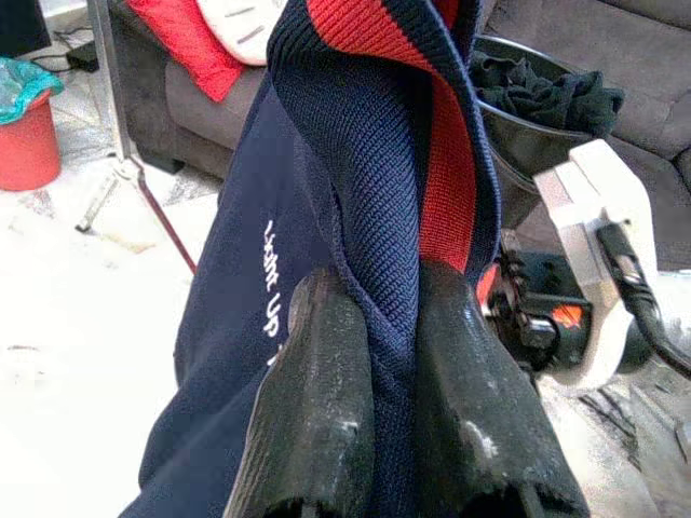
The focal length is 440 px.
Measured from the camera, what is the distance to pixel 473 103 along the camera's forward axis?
72mm

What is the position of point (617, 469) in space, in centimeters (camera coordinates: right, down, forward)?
(62.1, 49.5, 101.0)

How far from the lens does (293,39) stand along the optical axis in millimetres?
74

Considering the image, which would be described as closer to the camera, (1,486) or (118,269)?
(1,486)

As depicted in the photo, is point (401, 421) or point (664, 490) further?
point (664, 490)

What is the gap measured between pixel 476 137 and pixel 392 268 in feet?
0.091

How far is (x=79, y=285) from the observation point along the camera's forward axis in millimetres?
1014

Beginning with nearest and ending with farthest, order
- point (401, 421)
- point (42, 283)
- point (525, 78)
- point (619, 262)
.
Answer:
point (401, 421) < point (619, 262) < point (525, 78) < point (42, 283)

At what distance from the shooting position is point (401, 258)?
7.3cm

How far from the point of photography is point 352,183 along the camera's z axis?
0.076m

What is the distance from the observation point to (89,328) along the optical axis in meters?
0.954

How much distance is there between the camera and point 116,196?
1210 millimetres

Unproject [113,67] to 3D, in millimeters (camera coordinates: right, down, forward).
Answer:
(-424, -342, 782)

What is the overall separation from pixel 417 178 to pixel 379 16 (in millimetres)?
29

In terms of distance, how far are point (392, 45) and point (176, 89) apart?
3.819 feet

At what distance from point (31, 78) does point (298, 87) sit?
52.03 inches

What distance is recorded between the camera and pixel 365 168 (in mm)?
75

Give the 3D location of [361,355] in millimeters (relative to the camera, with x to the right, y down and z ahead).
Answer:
(2, 14, 64)

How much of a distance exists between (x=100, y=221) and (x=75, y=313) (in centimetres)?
28.3

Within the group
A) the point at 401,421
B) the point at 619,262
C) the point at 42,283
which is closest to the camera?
the point at 401,421

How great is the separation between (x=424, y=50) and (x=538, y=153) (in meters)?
0.594

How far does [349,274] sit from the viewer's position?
7.4 centimetres
